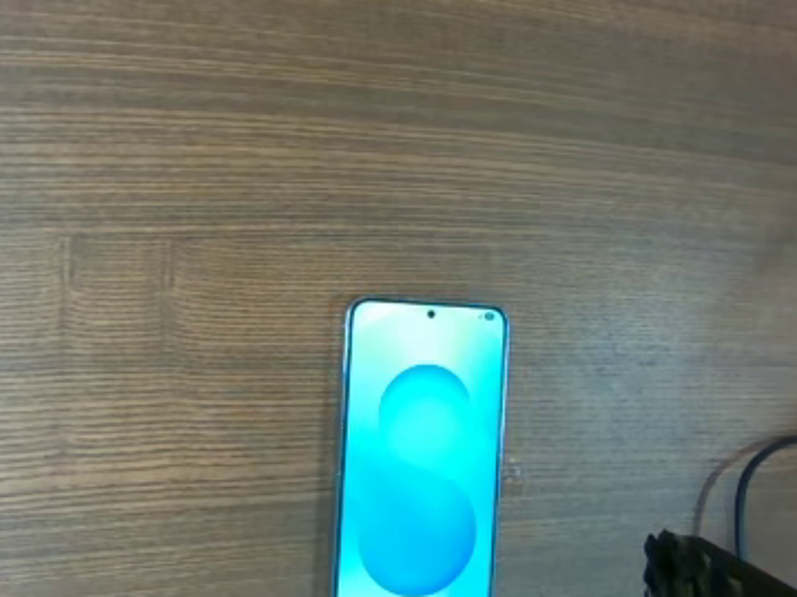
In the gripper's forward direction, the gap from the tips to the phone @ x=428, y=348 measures 187 mm.
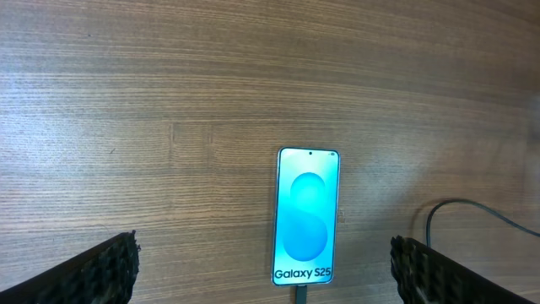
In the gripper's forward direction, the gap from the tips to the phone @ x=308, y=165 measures 187 mm.
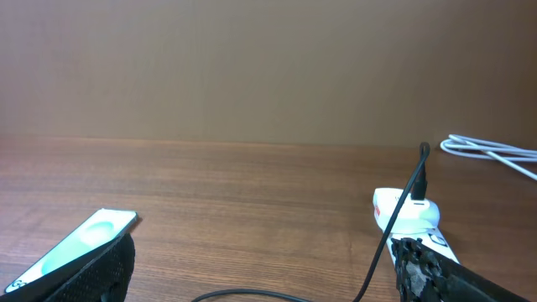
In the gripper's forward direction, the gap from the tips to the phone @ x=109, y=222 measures 231 mm.
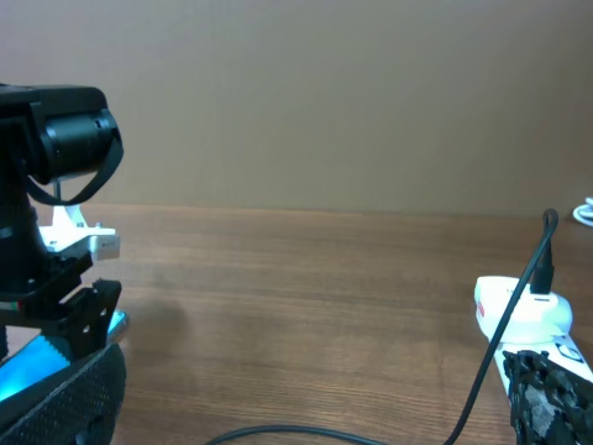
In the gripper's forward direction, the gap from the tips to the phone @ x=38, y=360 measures 187 mm.
